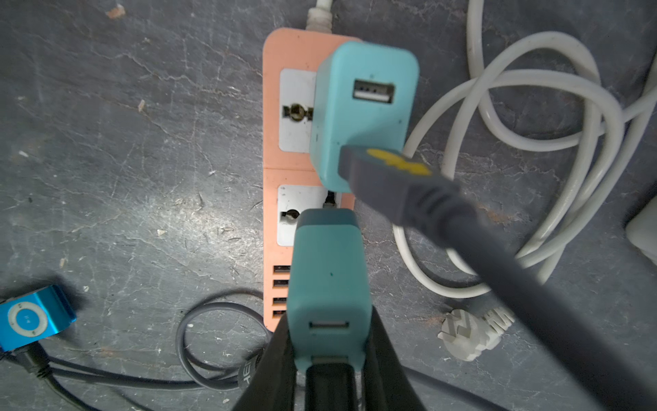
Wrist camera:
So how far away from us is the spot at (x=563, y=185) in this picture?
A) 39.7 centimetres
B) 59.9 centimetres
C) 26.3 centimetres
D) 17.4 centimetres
D) 17.4 centimetres
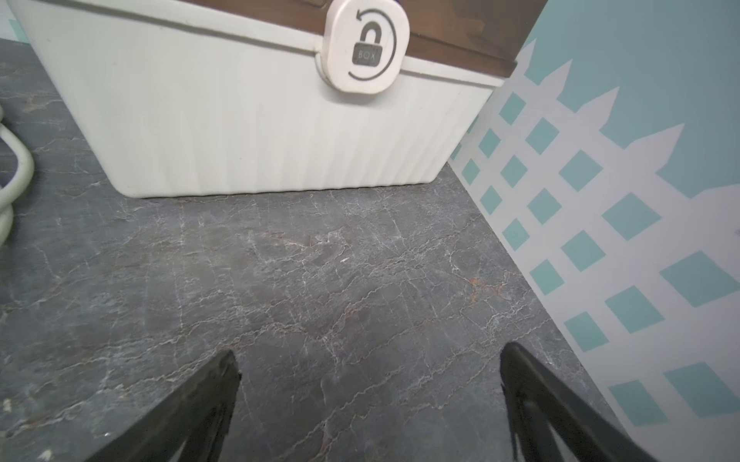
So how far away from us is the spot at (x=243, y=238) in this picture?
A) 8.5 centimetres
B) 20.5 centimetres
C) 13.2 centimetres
B) 20.5 centimetres
